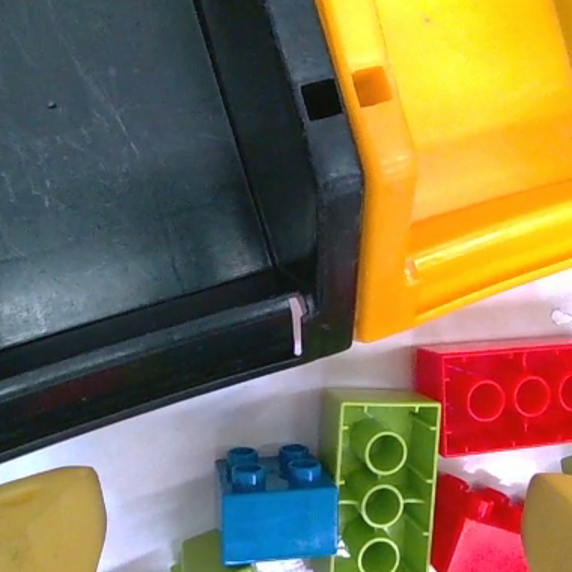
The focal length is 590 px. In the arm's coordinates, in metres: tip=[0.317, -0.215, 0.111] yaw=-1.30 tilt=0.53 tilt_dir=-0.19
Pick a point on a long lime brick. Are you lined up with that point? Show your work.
Long lime brick: pixel (380, 500)
Going straight down, the gripper lands at: (236, 398)
Offset right in the picture ≈ 0.041 m
Offset up in the picture ≈ -0.030 m
Picture right, in the arm's axes = (cos(yaw), sin(yaw)) = (cos(-1.30), sin(-1.30)) = (0.267, -0.964)
Picture up, in the arm's axes = (-sin(yaw), cos(yaw)) = (0.964, 0.267)
Move = offset right * picture right + offset up * picture up = 0.041 * (0.267, -0.964) + (-0.030) * (0.964, 0.267) = (-0.018, -0.048) m
Target = tip + move = (0.317, -0.215) + (-0.018, -0.048) = (0.299, -0.263) m
Distance to move = sqrt((-0.018)^2 + (-0.048)^2) = 0.051 m
Lined up (within 0.02 m)? 0.051 >= 0.02, so no
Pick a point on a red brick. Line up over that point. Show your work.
Red brick: pixel (523, 395)
Going straight down, the gripper lands at: (236, 398)
Offset right in the picture ≈ 0.090 m
Offset up in the picture ≈ 0.001 m
Picture right, in the arm's axes = (cos(yaw), sin(yaw)) = (cos(-1.30), sin(-1.30)) = (0.267, -0.964)
Picture up, in the arm's axes = (-sin(yaw), cos(yaw)) = (0.964, 0.267)
Move = offset right * picture right + offset up * picture up = 0.090 * (0.267, -0.964) + 0.001 * (0.964, 0.267) = (0.025, -0.086) m
Target = tip + move = (0.317, -0.215) + (0.025, -0.086) = (0.342, -0.301) m
Distance to move = sqrt(0.025^2 + (-0.086)^2) = 0.090 m
Lined up before the move (within 0.02 m)? 0.090 >= 0.02, so no
